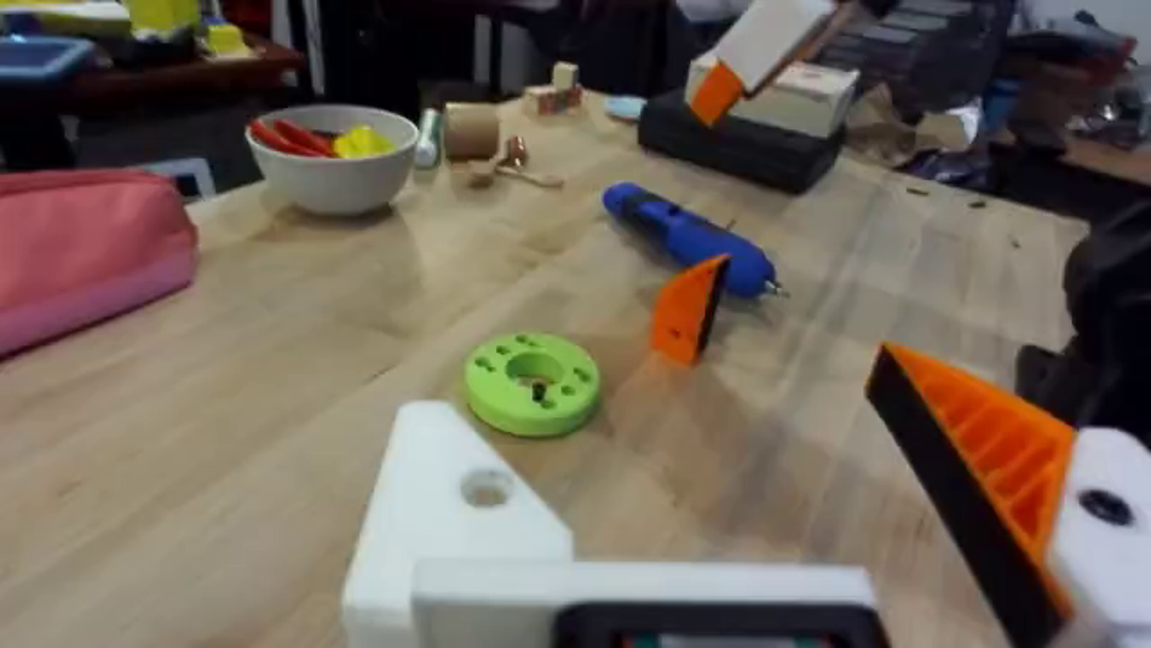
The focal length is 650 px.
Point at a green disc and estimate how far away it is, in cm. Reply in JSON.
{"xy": [529, 371], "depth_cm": 44.5}
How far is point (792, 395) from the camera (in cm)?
46.3
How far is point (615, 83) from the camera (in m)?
1.54
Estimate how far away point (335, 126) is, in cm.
66.6
